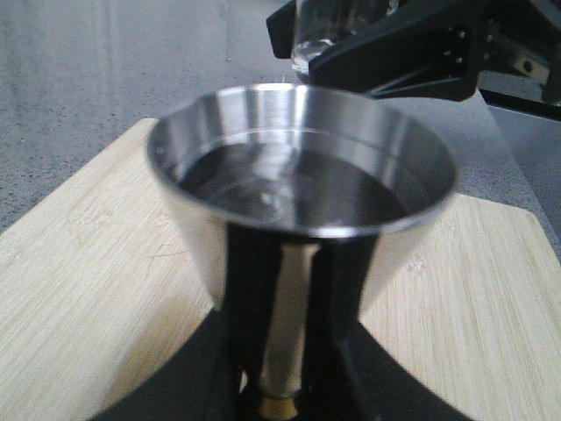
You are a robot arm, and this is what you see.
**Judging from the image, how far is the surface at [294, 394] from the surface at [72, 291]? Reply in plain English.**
A straight line from the surface at [294, 394] to the surface at [72, 291] would be 121 millimetres long.

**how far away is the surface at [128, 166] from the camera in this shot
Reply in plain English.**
Relative to the camera, the surface at [128, 166] sits at a depth of 253 millimetres.

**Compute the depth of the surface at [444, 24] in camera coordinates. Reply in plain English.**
Seen from the camera, the surface at [444, 24] lies at a depth of 171 millimetres.

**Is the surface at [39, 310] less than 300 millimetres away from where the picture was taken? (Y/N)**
Y

